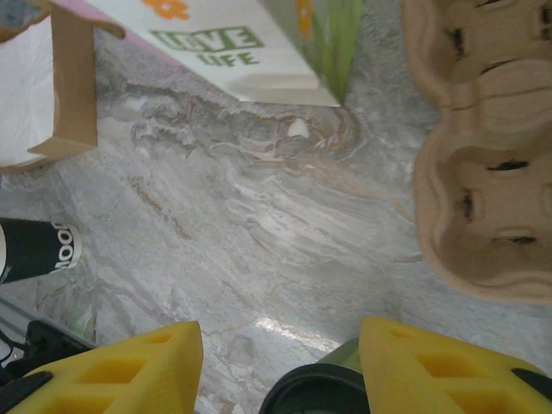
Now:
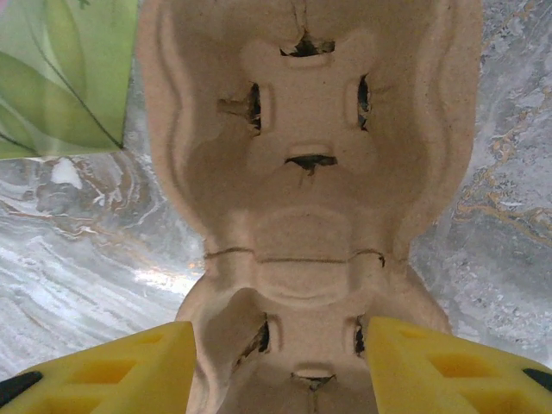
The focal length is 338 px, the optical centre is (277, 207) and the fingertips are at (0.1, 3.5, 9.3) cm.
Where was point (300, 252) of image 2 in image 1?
[516, 88]
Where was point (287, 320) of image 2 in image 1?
[488, 192]
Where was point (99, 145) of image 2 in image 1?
[327, 100]
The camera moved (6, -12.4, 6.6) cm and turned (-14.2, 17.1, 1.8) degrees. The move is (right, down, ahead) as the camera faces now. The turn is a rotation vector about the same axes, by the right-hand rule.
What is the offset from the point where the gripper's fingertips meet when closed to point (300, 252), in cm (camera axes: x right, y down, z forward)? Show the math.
Same point in image 1: (516, 88)
Lens distortion: small
Corrected for the turn = (516, 88) rotated by (14.2, -17.1, -1.8) degrees = (401, 4)
Disparity in y = 4 - 252 = -248 px
Pixels from centre = 4 - 207 = -203 px
Depth = (focal length * move down - pixels from centre * move ahead) / disparity = (338 * (-12.4) - (-203) * 6.6) / (-248) = (-4191.2 - (-1339.8)) / (-248) = -2851.4 / (-248) = 11.5 cm
Right of the camera = (x - centre x) * depth / focal length = (300 - 277) * 11.5 / 338 = 0.8 cm
Down from the camera = (y - centre y) * depth / focal length = (252 - 207) * 11.5 / 338 = 1.5 cm
Offset = (right, down, depth) - fingertips = (0.8, 1.5, 11.5) - (0.1, 3.5, 9.3) = (0.7, -2.0, 2.2) cm
Is that point where the fingertips would close? no
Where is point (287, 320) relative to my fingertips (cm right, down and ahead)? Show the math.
Same point in image 1: (488, 192)
Lens distortion: small
Corrected for the turn = (488, 192) rotated by (14.2, -17.1, -1.8) degrees = (370, 108)
Disparity in y = 108 - 320 = -212 px
Pixels from centre = 108 - 207 = -99 px
Depth = (focal length * move down - pixels from centre * move ahead) / disparity = (338 * (-12.4) - (-99) * 6.6) / (-212) = (-4191.2 - (-653.4)) / (-212) = -3537.8 / (-212) = 16.7 cm
Right of the camera = (x - centre x) * depth / focal length = (287 - 277) * 16.7 / 338 = 0.5 cm
Down from the camera = (y - centre y) * depth / focal length = (320 - 207) * 16.7 / 338 = 5.6 cm
Offset = (right, down, depth) - fingertips = (0.5, 5.6, 16.7) - (0.1, 3.5, 9.3) = (0.4, 2.1, 7.4) cm
Is that point where the fingertips would close? no
